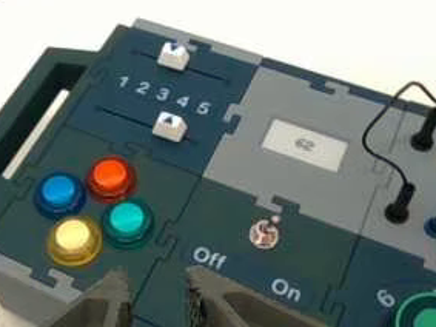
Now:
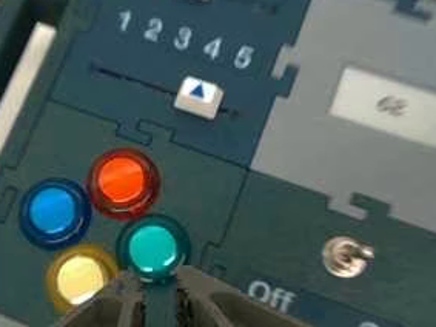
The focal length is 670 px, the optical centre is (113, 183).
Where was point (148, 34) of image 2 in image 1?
[139, 90]
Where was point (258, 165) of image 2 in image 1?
[208, 175]
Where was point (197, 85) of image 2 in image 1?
[168, 116]
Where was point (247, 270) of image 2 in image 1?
[193, 240]
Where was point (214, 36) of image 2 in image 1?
[185, 94]
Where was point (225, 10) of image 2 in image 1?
[194, 79]
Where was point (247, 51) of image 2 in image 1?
[206, 105]
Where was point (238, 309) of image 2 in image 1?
on the gripper
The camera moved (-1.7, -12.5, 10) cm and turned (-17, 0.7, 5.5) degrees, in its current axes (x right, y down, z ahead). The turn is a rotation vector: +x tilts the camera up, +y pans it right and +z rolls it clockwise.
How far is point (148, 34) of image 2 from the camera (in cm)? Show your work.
In image 1: (139, 90)
Lens distortion: small
With the camera's turn undone = (139, 90) rotated by (17, -0.7, -5.5) degrees = (113, -130)
Parallax in y = -130 - 34 = -164 px
Pixels from centre = -130 - 183 = -313 px
Depth = (focal length * move down - pixels from centre * move ahead) / parallax = (670 * (-12.5) - (-313) * 10) / (-164) = (-8375 - (-3130)) / (-164) = -5245 / (-164) = 32.0 cm
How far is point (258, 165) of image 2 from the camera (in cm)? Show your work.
In image 1: (208, 175)
Lens distortion: small
With the camera's turn undone = (208, 175) rotated by (17, -0.7, -5.5) degrees = (193, -40)
Parallax in y = -40 - 165 = -205 px
Pixels from centre = -40 - 183 = -223 px
Depth = (focal length * move down - pixels from centre * move ahead) / parallax = (670 * (-12.5) - (-223) * 10) / (-205) = (-8375 - (-2230)) / (-205) = -6145 / (-205) = 30.0 cm
